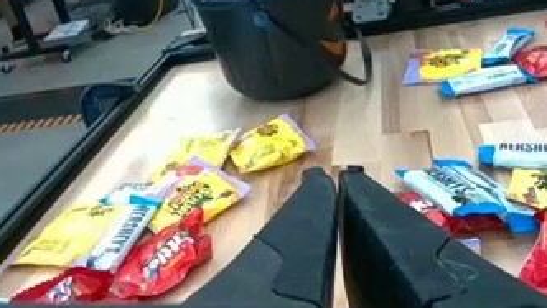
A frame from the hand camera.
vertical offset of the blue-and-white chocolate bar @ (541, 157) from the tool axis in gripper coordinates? down: 123 millimetres
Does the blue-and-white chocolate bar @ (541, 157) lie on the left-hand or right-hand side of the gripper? right
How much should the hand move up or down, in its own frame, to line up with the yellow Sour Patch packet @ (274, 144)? down: 155 millimetres
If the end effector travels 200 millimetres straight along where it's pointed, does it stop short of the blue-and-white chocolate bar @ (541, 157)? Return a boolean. true
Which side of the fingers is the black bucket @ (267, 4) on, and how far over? left: 32 millimetres
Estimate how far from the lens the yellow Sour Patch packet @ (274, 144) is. 500 millimetres
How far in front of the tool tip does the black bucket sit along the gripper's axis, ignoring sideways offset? 442 millimetres
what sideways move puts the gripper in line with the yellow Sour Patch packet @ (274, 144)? left: 24 millimetres
